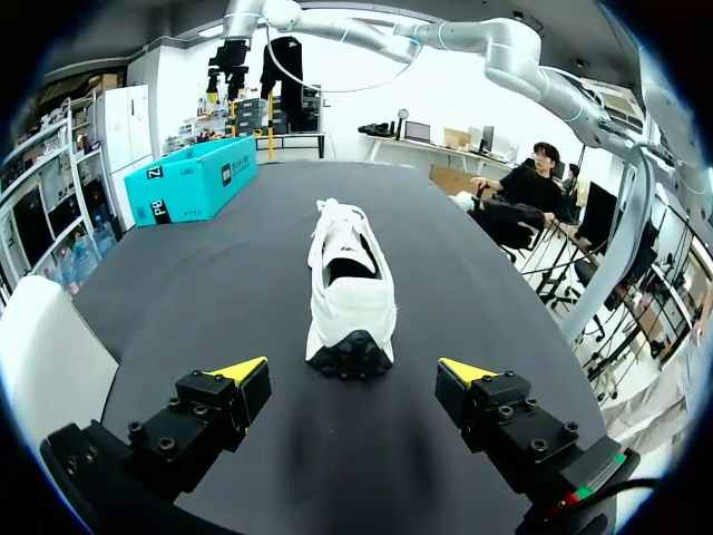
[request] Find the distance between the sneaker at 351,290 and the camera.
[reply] about 173 mm
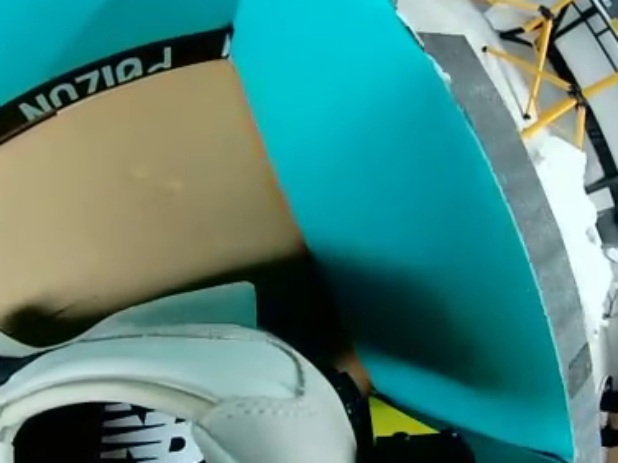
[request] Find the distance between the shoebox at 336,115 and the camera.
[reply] about 142 mm
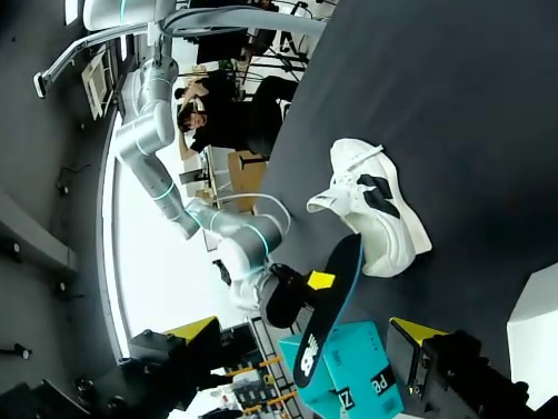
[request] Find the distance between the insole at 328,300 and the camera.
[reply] about 319 mm
